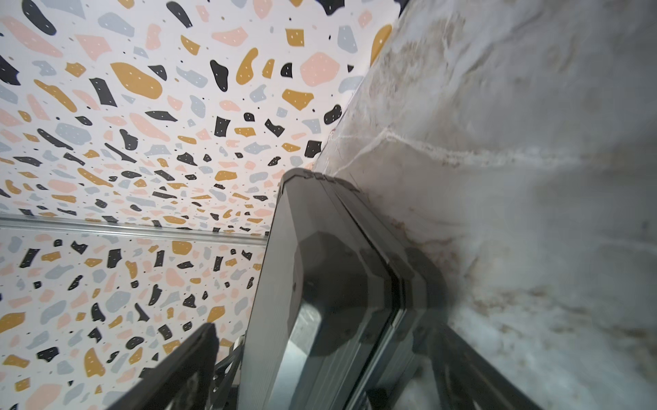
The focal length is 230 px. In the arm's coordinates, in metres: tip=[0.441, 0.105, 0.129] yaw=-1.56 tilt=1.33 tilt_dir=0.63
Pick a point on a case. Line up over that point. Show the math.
Case: at (320, 231)
Going straight down, the gripper lands at: (505, 332)
Error right in the image: about -0.042 m
Error up in the image: about 0.057 m
Image right, in the arm's axes = (cos(yaw), sin(yaw)) = (cos(-1.56), sin(-1.56)) = (0.011, -1.000)
Image up, in the arm's axes = (-sin(yaw), cos(yaw)) = (1.000, 0.011)
Move = error right * image right + error up * image up = -0.042 * (0.011, -1.000) + 0.057 * (1.000, 0.011) = (0.057, 0.043) m
New position = tip + move = (0.441, 0.105) + (0.057, 0.043) = (0.498, 0.148) m
Length of the move = sqrt(0.057^2 + 0.043^2) = 0.071 m
Already lined up (within 0.02 m)? 0.071 >= 0.02, so no
